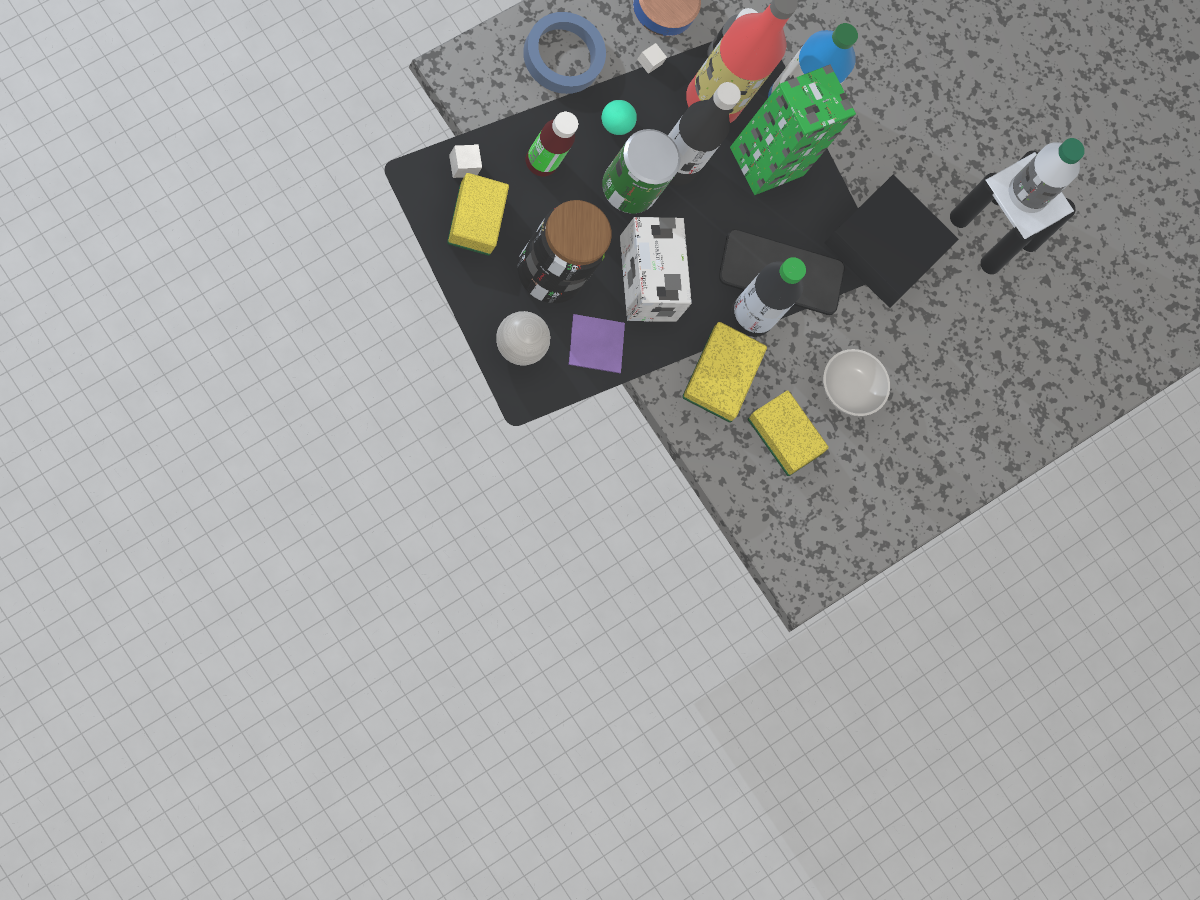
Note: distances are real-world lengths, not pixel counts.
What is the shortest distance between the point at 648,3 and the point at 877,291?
1.562 feet

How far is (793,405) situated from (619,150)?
0.402 m

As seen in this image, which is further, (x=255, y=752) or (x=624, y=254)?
(x=255, y=752)

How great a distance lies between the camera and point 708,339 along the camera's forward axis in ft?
14.504

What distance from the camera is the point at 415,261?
518.6 cm

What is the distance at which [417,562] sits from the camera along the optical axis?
5.044 meters

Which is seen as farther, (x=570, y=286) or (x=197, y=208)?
(x=197, y=208)

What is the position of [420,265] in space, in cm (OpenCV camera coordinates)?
(-26.7, -27.4, 518.6)

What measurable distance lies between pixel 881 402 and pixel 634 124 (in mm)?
475

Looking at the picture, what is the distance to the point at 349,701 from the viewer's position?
4.955 m

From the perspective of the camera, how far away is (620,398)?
5206 mm

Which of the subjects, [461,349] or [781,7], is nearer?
[781,7]

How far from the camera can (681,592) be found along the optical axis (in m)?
5.138

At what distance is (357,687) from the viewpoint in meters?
4.964

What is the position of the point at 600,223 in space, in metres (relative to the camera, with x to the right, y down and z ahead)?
(0.001, -0.278, 4.273)

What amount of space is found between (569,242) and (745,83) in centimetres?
33.4

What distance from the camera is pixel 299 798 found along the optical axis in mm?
4893
